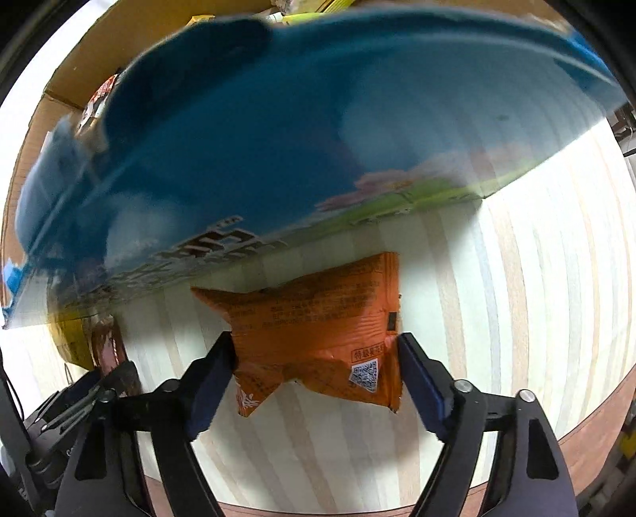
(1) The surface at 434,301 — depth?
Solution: 103 mm
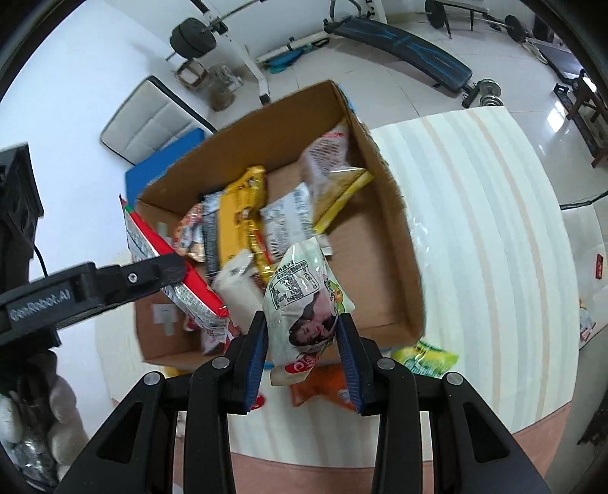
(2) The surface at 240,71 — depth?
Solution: 1431 mm
